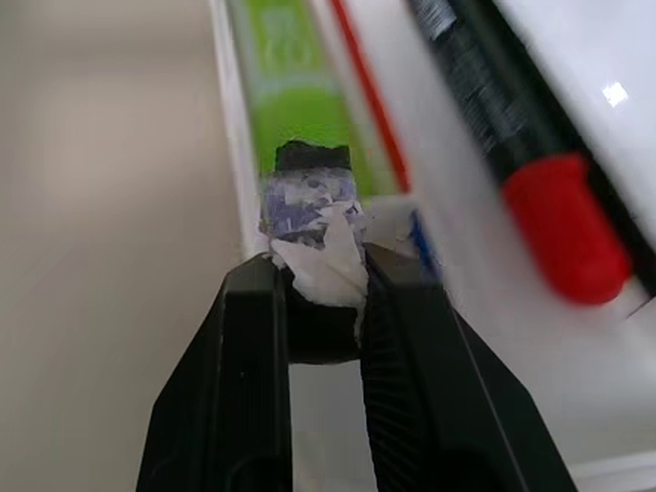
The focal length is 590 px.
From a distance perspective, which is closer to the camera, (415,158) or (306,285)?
(306,285)

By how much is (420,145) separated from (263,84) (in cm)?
4.7

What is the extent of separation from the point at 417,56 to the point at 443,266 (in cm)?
6.9

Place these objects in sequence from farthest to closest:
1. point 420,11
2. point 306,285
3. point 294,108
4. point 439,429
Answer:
point 420,11 → point 294,108 → point 306,285 → point 439,429

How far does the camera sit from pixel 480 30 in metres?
0.159

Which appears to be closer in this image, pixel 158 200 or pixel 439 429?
pixel 439 429

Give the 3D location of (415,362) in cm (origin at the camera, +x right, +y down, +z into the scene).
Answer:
(1.0, 1.3, 6.7)

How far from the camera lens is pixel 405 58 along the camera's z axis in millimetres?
171

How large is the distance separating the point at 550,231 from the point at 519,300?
17mm

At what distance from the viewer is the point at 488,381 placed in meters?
0.067

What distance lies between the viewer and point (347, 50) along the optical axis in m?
0.164

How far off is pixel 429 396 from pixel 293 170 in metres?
0.047

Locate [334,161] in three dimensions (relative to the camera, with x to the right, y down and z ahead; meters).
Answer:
(0.001, -0.014, 0.099)

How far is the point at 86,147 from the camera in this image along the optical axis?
146 millimetres

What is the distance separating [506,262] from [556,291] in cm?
1.3

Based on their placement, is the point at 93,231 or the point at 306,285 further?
the point at 93,231

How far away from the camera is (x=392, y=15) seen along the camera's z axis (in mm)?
181

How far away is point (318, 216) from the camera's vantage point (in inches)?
3.53

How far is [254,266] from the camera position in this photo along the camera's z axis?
7.6 centimetres

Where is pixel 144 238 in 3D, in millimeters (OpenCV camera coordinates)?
(-43, -2, 131)

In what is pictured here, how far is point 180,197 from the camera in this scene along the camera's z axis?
13.9 cm

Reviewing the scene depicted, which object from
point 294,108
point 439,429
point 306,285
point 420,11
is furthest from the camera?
point 420,11

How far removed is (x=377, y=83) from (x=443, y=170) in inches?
1.27
